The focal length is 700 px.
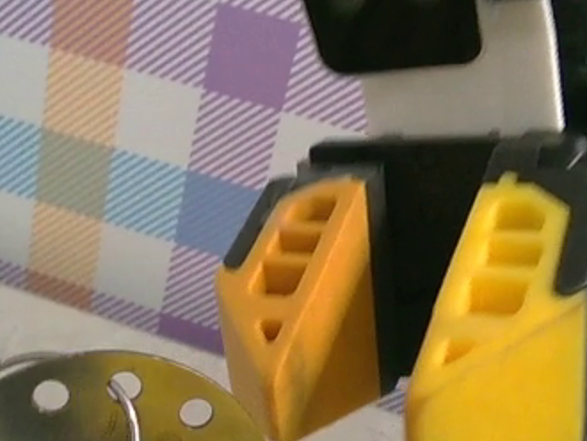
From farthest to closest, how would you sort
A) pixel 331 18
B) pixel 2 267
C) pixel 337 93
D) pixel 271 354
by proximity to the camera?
1. pixel 2 267
2. pixel 337 93
3. pixel 331 18
4. pixel 271 354

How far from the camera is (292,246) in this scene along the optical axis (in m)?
0.16

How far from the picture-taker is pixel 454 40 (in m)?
0.17

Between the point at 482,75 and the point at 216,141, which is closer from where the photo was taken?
the point at 482,75

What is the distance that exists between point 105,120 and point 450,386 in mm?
721

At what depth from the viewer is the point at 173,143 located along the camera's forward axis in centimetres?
76.9

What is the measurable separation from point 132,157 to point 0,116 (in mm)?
162

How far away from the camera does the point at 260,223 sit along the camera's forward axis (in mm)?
161

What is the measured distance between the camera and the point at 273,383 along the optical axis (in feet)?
0.40

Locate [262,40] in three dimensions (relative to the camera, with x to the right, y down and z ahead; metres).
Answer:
(-0.031, -0.181, 0.721)

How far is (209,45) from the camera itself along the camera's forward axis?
0.73 metres

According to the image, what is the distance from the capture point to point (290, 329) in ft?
0.42

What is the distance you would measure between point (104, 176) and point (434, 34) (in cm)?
67.6

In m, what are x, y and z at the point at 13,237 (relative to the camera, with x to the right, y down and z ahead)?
(-0.337, 0.021, 0.840)

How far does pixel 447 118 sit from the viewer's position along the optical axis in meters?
0.18

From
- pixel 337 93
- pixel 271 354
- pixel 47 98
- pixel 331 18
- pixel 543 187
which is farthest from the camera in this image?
pixel 47 98

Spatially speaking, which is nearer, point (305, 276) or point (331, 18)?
point (305, 276)

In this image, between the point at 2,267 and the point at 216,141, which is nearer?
the point at 216,141

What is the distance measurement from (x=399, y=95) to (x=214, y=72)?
0.58 meters

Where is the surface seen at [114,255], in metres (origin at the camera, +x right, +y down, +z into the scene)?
(-0.209, 0.041, 0.819)

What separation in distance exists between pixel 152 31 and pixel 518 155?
642 mm

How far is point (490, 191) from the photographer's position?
0.491ft

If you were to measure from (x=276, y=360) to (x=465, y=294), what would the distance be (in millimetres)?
36
